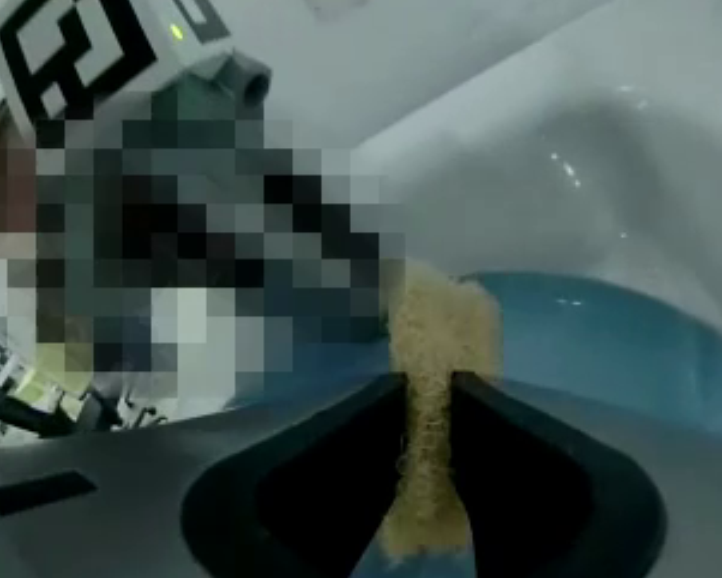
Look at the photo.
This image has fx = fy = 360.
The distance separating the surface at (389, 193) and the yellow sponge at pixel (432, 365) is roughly 13.9 cm.
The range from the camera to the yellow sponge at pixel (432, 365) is 12.1 cm.
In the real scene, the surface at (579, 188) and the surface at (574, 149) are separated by 2.4 cm, point to point.
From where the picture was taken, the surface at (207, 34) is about 11.3 cm away.
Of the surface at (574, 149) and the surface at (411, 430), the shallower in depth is the surface at (411, 430).
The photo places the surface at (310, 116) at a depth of 32.6 cm.
